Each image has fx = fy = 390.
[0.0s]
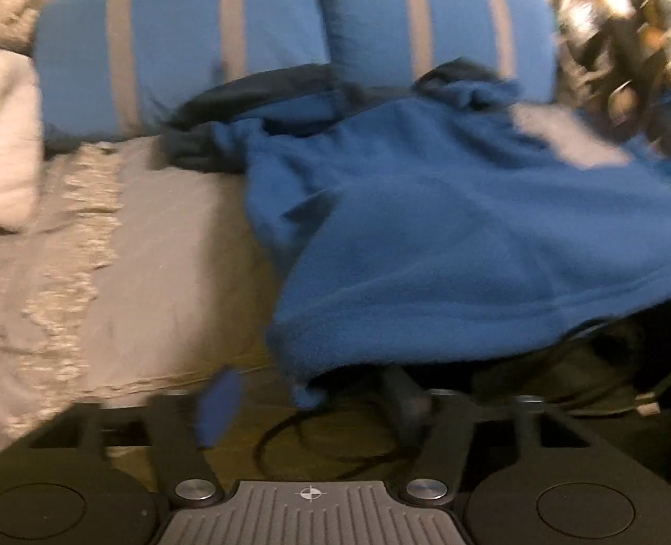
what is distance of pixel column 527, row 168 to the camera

roughly 45.2 centimeters

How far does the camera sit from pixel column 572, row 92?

roughly 72.9 centimeters

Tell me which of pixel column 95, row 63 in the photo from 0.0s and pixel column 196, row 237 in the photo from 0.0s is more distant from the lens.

pixel column 95, row 63 in the photo from 0.0s

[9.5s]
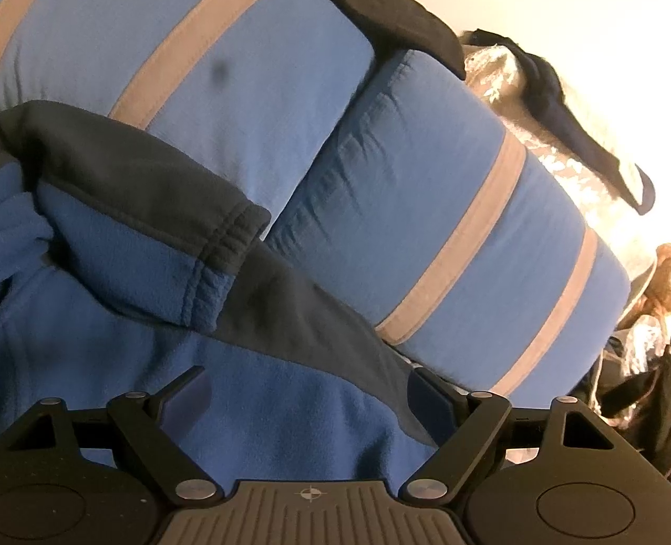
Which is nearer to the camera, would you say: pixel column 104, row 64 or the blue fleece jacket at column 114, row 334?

the blue fleece jacket at column 114, row 334

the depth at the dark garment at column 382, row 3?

roughly 39.9 centimeters

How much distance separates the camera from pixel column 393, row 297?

roughly 43.6 centimeters

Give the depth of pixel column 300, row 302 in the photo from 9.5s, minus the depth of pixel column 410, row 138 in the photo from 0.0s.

-23.4 centimeters

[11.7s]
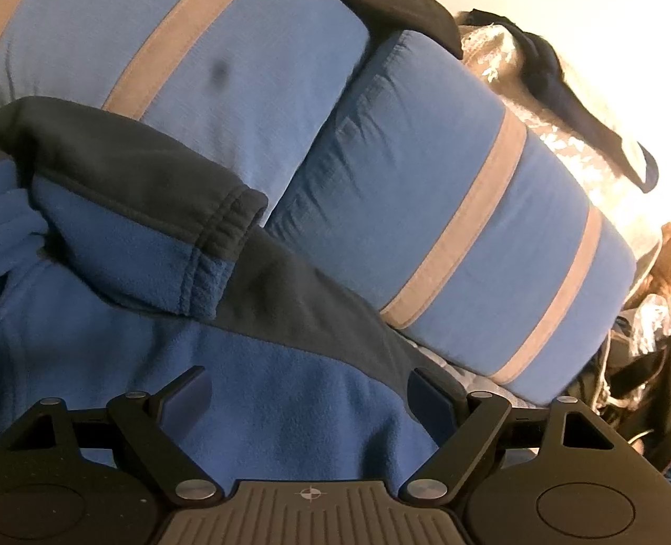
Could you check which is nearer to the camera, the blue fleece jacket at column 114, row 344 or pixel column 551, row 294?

the blue fleece jacket at column 114, row 344

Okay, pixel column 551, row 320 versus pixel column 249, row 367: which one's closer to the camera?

pixel column 249, row 367

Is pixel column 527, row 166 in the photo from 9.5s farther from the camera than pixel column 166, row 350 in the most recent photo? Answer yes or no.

yes

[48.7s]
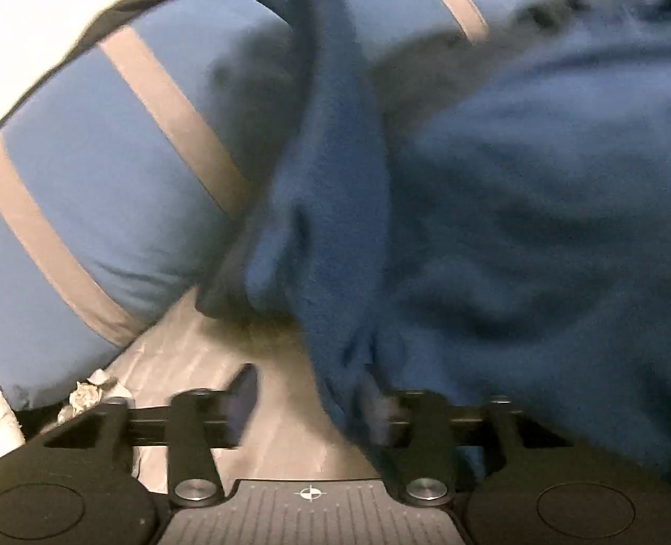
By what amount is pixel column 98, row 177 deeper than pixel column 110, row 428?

roughly 28.2 centimeters

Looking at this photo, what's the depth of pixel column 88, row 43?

roughly 36.1 centimeters

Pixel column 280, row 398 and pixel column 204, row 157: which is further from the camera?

pixel column 204, row 157

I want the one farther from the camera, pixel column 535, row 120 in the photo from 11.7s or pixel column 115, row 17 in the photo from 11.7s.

pixel column 535, row 120 in the photo from 11.7s

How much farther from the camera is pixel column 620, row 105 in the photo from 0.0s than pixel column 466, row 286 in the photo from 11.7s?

17.3 centimeters

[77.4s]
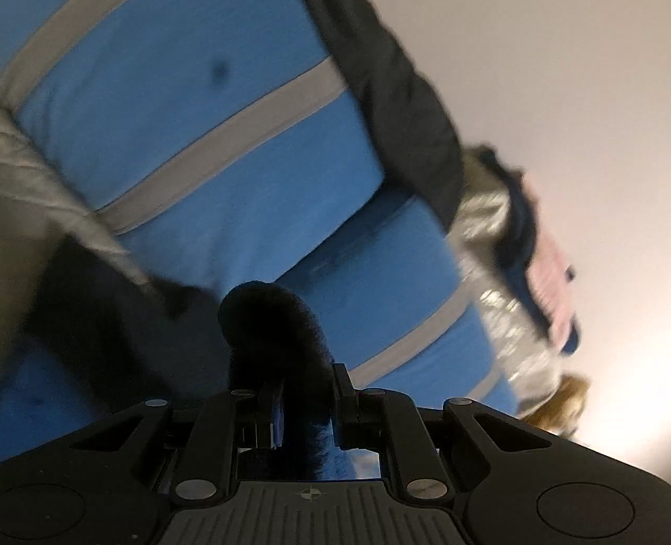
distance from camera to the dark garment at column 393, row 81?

roughly 43.2 centimeters

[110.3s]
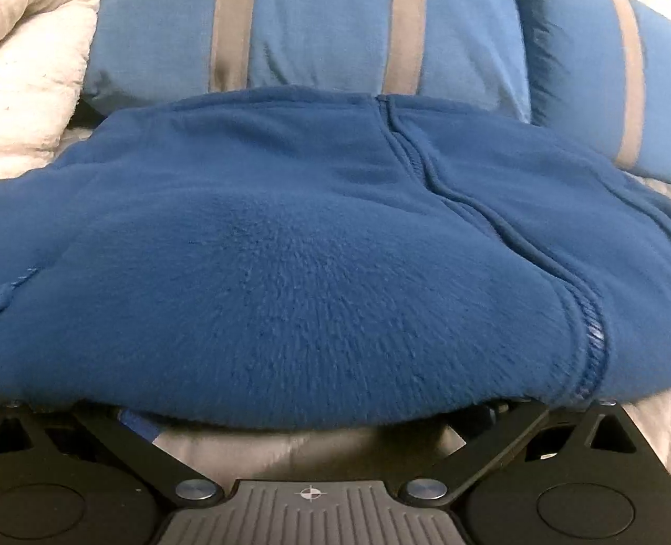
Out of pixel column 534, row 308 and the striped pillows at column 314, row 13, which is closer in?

pixel column 534, row 308

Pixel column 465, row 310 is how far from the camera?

roughly 9.8 centimeters

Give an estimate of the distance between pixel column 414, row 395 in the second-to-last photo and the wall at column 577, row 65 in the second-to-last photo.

roughly 70.6 centimeters

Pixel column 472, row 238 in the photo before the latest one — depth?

roughly 61.0 centimeters

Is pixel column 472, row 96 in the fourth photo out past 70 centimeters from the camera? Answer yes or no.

no

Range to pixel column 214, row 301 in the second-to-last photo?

roughly 42.8 centimeters

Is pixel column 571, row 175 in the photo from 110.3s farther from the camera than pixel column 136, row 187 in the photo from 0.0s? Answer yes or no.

no

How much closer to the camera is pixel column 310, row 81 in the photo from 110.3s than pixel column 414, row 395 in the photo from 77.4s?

20.4 centimeters

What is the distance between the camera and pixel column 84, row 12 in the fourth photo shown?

roughly 53.3 centimeters

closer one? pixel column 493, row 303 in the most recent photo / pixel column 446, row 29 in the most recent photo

pixel column 493, row 303 in the most recent photo

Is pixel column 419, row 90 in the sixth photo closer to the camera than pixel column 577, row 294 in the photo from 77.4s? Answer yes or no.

yes

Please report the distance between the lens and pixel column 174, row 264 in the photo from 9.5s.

roughly 21.8 centimeters

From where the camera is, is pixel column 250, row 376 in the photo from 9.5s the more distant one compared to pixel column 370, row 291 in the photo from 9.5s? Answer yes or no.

no

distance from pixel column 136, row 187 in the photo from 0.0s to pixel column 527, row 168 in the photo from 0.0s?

roughly 52.5 centimeters

